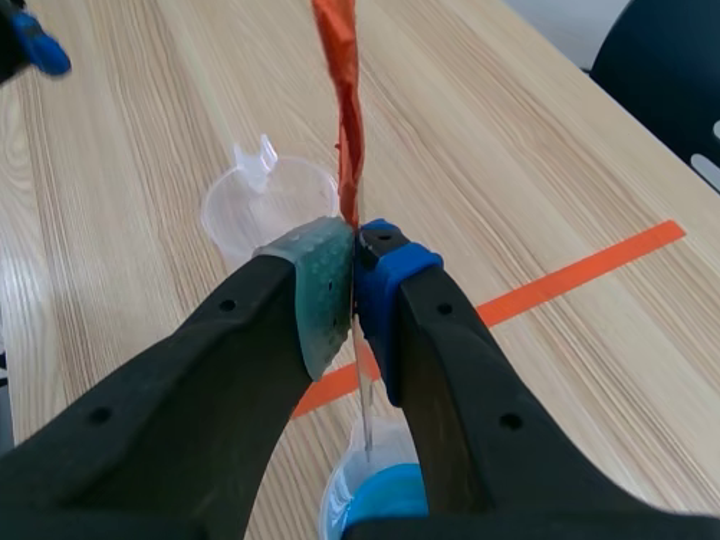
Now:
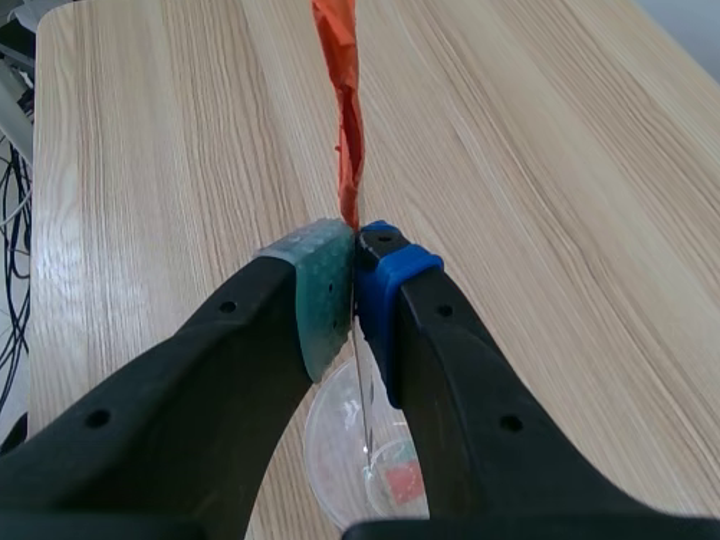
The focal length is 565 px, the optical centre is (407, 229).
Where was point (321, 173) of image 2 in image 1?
[221, 99]
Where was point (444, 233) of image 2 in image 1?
[317, 131]
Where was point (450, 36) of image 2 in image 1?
hidden
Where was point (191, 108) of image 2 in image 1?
[114, 62]
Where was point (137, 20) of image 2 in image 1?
[62, 2]
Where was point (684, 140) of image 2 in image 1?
[498, 61]
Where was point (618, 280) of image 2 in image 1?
[444, 152]
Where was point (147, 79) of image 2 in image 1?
[75, 44]
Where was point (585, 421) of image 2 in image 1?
[417, 236]
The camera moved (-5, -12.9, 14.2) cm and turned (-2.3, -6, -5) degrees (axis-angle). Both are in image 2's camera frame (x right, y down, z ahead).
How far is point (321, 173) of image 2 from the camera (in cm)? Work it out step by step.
Same point in image 1: (221, 99)
Lens distortion: small
Corrected for the turn = (221, 99) rotated by (2.3, 6, 5) degrees = (296, 66)
Parallax in y = 66 - 173 = -107 px
Pixels from centre = 66 - 229 = -163 px
Depth = (focal length * move down - pixels from centre * move ahead) / parallax = (565 * (-12.9) - (-163) * 14.2) / (-107) = (-7288.5 - (-2314.6)) / (-107) = -4973.9 / (-107) = 46.5 cm
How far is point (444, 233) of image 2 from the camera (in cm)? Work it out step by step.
Same point in image 1: (317, 131)
Lens distortion: small
Corrected for the turn = (317, 131) rotated by (2.3, 6, 5) degrees = (386, 104)
Parallax in y = 104 - 233 = -129 px
Pixels from centre = 104 - 229 = -125 px
Depth = (focal length * move down - pixels from centre * move ahead) / parallax = (565 * (-12.9) - (-125) * 14.2) / (-129) = (-7288.5 - (-1775)) / (-129) = -5513.5 / (-129) = 42.7 cm
